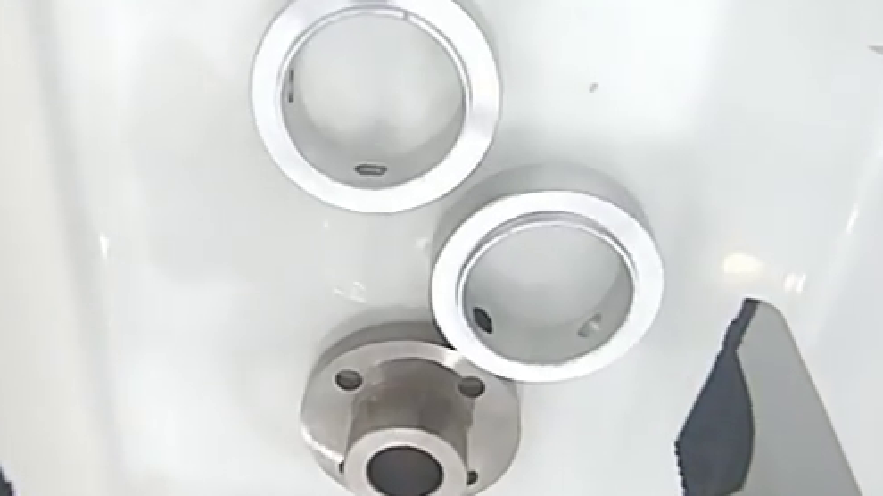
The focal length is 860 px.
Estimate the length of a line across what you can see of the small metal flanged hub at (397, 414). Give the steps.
Real size: about 5.6 cm
Edges: (321, 357), (493, 486)
Apparent size = sqrt((493 - 321)^2 + (486 - 357)^2) = 215 px
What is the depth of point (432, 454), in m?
0.201
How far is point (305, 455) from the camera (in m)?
0.239
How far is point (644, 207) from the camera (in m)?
0.186
